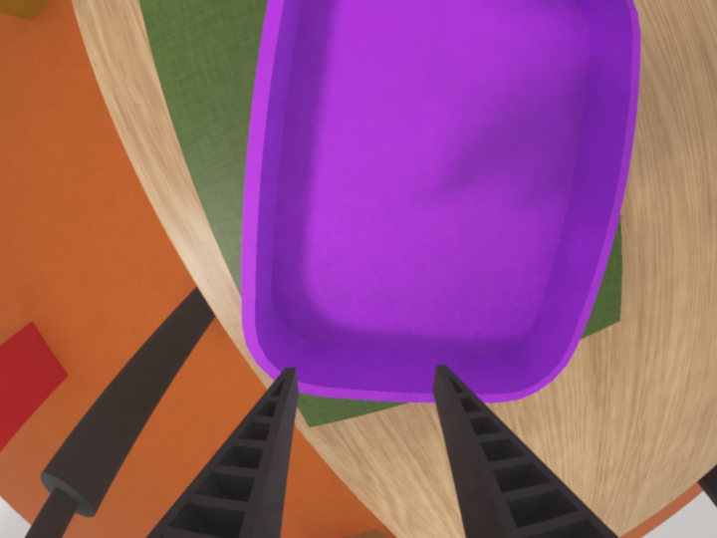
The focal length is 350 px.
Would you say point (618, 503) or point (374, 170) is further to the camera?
point (618, 503)

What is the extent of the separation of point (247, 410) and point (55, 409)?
3.496 ft

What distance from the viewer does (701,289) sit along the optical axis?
0.218m

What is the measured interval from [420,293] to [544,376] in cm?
9.0

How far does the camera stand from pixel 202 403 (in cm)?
107.8

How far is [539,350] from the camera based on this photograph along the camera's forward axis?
195mm

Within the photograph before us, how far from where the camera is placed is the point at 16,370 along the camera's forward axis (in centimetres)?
79.8

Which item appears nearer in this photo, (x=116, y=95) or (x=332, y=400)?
(x=116, y=95)

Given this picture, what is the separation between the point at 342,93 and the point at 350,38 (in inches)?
1.20

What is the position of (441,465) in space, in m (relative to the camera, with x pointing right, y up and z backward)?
(0.071, -0.168, -0.261)

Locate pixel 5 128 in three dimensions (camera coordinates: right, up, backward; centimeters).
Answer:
(-124.3, 49.6, -70.5)

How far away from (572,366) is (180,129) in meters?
0.314

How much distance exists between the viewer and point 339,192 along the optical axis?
0.179m

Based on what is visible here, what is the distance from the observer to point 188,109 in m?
0.162

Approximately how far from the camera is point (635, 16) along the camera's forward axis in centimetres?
10.8

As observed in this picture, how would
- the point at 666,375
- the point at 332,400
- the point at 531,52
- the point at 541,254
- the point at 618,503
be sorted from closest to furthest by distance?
the point at 531,52 → the point at 541,254 → the point at 332,400 → the point at 666,375 → the point at 618,503

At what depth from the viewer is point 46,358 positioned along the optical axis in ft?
3.147
